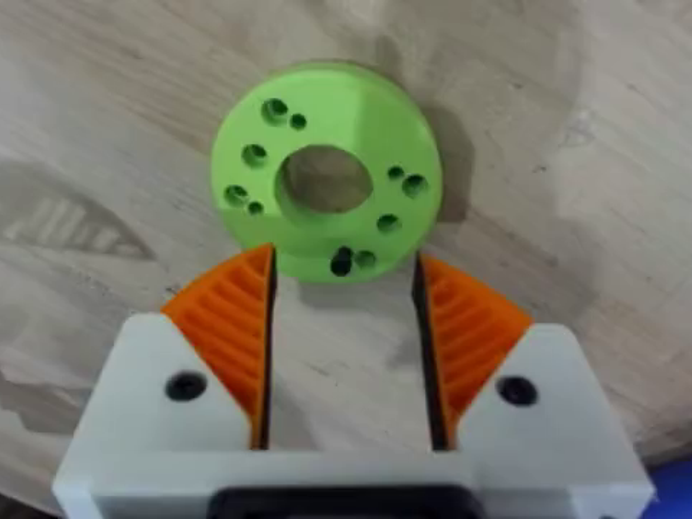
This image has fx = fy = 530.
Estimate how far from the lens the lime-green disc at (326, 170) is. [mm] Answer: The lime-green disc at (326, 170) sits about 213 millimetres away.
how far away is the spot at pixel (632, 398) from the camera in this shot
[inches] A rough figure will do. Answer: Approximately 10 inches.
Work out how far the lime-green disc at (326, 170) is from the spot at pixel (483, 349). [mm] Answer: Best guess: 107 millimetres.
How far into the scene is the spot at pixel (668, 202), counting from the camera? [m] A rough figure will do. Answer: Approximately 0.21 metres.
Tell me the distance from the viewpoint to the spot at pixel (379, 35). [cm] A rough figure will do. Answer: Around 19 centimetres.
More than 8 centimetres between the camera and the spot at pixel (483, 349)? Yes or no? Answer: Yes
